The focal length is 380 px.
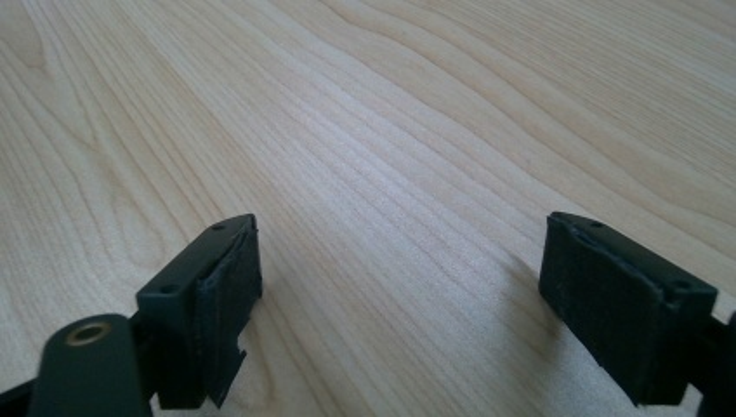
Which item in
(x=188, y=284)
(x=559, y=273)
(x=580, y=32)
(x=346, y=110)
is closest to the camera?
(x=188, y=284)

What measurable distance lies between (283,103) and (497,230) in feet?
0.282

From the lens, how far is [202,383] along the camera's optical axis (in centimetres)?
6.4

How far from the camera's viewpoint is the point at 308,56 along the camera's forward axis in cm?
14.9

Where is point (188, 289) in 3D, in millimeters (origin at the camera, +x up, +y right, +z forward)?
(-13, -29, 61)

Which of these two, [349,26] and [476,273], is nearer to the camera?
[476,273]

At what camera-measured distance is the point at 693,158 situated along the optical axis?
12.6 cm

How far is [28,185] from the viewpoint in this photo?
0.388ft

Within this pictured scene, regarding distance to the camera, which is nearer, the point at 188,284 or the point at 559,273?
the point at 188,284

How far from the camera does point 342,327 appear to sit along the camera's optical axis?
9.8cm

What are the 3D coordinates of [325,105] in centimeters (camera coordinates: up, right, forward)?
(3.8, -1.5, 13.6)

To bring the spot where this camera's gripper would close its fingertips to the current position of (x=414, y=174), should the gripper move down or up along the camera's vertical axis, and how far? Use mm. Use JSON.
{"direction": "up", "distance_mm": 20}

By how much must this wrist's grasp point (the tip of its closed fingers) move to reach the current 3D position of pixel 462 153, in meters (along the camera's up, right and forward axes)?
(0.027, 0.023, 0.014)

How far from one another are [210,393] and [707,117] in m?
0.178

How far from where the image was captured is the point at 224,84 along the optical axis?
0.141 meters

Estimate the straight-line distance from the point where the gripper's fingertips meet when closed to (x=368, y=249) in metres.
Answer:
0.009

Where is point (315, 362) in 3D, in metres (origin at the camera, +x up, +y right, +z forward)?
(-0.038, -0.013, 0.094)

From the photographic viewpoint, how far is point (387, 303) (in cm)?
10.2

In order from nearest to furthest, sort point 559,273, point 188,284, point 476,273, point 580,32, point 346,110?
1. point 188,284
2. point 559,273
3. point 476,273
4. point 346,110
5. point 580,32

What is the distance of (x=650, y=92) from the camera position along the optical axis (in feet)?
0.461

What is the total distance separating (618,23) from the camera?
161 mm

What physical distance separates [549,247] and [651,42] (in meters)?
0.128

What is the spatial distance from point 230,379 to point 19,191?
0.100 meters

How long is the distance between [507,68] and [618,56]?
4.7cm

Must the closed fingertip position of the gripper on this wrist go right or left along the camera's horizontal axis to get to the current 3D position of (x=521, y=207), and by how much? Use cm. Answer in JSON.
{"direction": "right", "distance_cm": 3.9}

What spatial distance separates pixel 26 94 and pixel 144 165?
60mm
